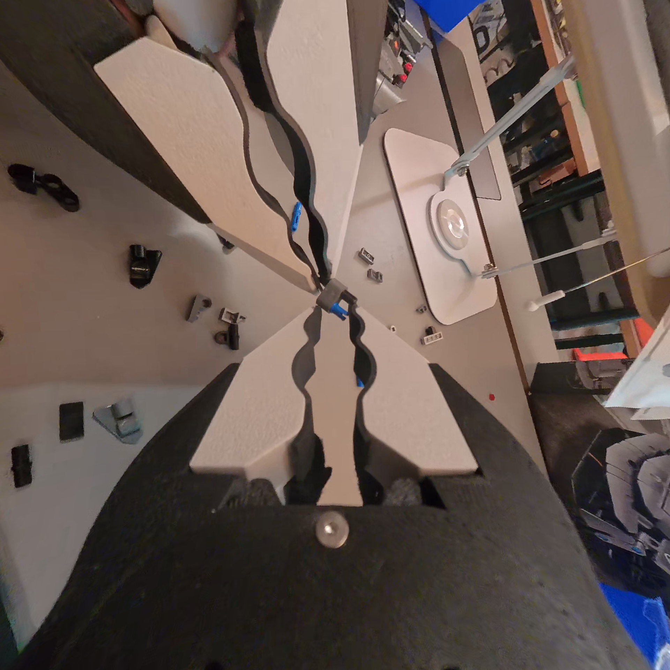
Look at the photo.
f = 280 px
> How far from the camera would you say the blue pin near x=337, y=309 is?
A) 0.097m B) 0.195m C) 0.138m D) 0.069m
C
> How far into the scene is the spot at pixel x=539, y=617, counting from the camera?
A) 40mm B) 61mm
A
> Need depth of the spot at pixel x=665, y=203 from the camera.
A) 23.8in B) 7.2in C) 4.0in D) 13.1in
B
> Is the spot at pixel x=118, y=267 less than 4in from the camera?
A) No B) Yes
A
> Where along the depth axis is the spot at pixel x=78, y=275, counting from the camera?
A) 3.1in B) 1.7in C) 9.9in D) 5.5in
D
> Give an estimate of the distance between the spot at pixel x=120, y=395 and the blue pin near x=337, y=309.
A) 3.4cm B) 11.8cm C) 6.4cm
B
